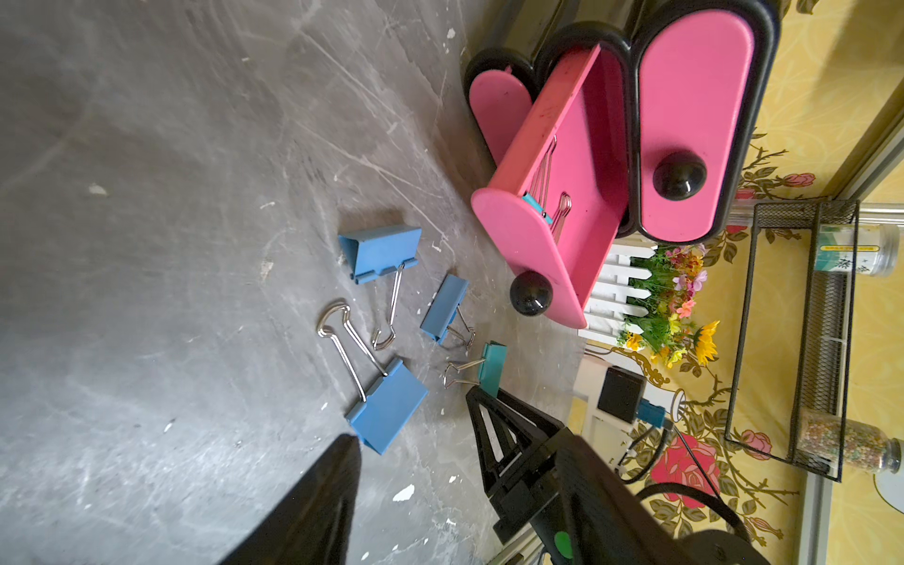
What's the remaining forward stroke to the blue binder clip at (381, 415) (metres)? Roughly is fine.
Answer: roughly 0.09 m
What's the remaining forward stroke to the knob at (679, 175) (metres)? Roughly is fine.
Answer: roughly 0.16 m
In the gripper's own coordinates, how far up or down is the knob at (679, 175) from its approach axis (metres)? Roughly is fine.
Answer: up 0.05 m
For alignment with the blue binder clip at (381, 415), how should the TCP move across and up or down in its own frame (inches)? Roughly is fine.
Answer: left 2 in / down 3 in
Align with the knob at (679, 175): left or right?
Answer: right
